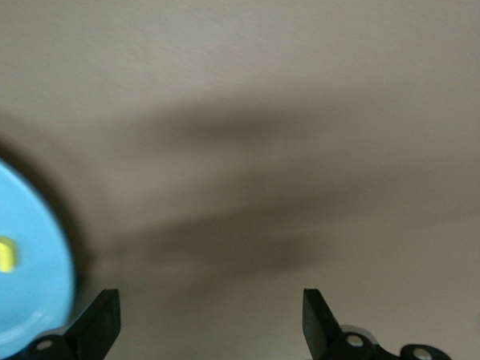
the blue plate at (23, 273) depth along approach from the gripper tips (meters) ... 0.058
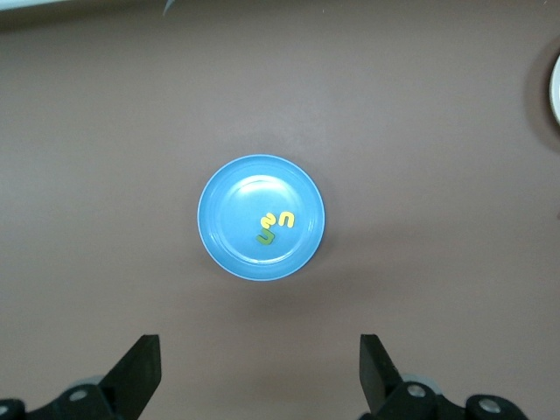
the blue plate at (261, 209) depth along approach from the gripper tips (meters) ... 0.384
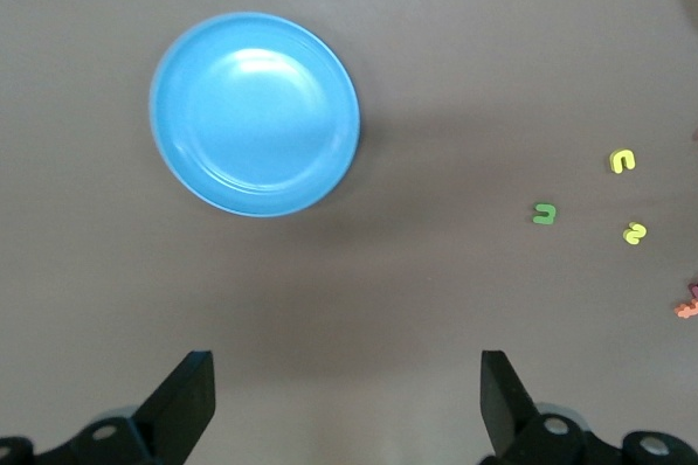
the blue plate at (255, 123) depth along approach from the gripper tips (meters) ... 0.303
